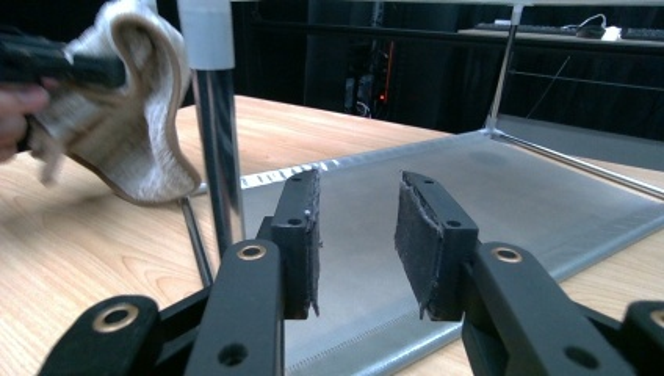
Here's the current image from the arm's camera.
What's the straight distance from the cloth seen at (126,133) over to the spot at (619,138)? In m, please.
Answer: about 1.711 metres
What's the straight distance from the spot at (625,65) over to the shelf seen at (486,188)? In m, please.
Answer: about 1.610 metres
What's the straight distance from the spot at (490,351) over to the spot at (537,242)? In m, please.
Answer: about 0.287 metres
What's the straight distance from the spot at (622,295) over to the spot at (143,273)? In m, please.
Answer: about 0.361 metres
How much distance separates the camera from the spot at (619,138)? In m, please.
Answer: about 1.358 metres
